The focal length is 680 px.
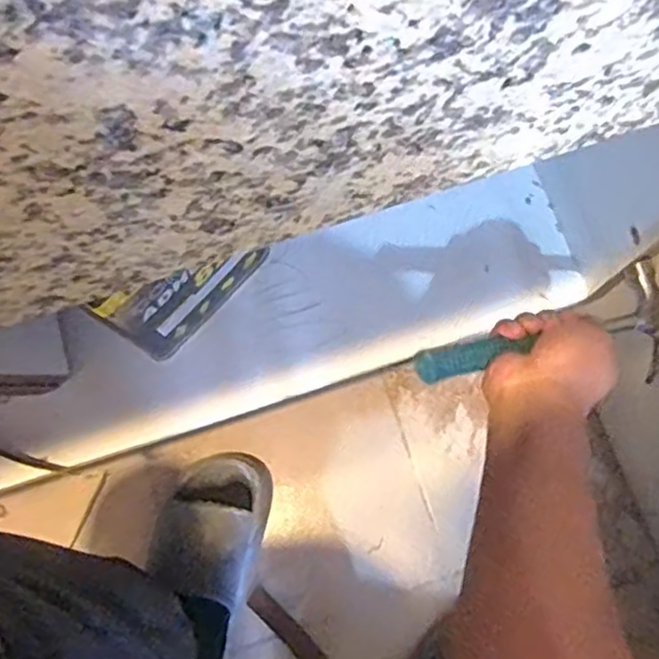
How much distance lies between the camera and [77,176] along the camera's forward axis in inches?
5.22

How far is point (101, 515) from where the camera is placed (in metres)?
0.834

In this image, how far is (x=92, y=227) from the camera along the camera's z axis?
0.509ft

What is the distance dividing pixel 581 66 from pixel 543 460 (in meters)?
0.302

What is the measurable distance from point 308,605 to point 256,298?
0.361 m

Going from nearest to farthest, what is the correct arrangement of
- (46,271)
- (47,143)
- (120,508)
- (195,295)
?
(47,143), (46,271), (195,295), (120,508)

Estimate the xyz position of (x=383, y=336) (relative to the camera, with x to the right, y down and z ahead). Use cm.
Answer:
(5.5, 0.7, 70.0)

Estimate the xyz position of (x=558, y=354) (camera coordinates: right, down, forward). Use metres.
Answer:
(0.156, 0.017, 0.465)

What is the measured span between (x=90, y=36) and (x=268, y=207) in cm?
8.0

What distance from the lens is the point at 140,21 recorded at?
0.323 ft

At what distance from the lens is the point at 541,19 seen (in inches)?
5.13

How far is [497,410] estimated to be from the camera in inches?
18.43

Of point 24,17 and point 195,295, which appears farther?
point 195,295

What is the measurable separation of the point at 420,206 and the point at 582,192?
169mm

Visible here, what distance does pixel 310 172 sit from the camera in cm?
16.3

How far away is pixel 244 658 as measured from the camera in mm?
787

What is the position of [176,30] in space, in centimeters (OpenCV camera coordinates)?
(-2.3, -4.5, 10.2)

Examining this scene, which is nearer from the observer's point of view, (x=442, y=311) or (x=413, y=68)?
(x=413, y=68)

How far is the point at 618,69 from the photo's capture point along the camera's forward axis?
0.162 m

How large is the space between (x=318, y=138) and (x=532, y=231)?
624 millimetres

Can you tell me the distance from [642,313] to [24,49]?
576 millimetres

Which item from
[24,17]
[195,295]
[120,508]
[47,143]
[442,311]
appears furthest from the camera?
[120,508]

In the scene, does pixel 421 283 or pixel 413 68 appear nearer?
pixel 413 68
